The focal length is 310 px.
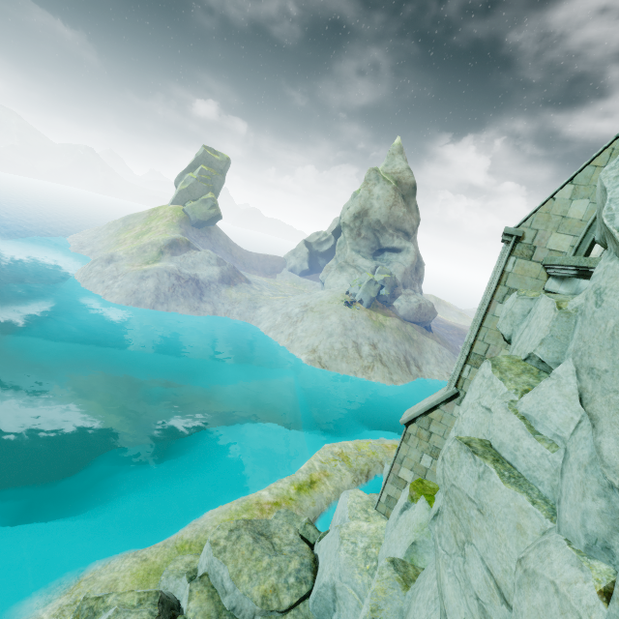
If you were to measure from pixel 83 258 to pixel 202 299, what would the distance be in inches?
1120

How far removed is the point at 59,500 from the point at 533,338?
23.9m

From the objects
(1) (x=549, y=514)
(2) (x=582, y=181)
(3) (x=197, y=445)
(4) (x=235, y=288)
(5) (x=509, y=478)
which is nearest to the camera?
(1) (x=549, y=514)

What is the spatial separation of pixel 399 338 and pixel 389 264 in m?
13.5

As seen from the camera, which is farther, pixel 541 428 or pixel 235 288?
pixel 235 288

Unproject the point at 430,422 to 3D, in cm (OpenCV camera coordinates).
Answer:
(387, 359, 987)

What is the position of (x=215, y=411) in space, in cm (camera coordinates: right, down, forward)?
(-921, 997, 3023)

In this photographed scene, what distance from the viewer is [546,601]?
1.92 metres

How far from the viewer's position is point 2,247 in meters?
57.3

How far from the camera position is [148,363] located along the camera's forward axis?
1315 inches

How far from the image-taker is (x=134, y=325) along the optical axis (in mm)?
36656

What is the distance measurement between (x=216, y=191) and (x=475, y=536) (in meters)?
73.9

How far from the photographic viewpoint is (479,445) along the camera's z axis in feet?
11.6

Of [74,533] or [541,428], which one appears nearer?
[541,428]

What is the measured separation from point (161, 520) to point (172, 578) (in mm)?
4603

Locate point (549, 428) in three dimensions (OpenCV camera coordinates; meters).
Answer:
(2.34, 1.16, 3.01)

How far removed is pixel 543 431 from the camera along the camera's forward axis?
10.1 feet

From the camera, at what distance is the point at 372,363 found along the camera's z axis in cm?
3722

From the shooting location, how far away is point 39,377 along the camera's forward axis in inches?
1152

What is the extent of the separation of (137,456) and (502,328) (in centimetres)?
2465

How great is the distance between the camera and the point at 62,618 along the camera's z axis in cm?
1012

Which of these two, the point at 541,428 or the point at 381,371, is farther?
the point at 381,371

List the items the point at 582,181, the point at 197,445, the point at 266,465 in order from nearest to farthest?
1. the point at 582,181
2. the point at 266,465
3. the point at 197,445
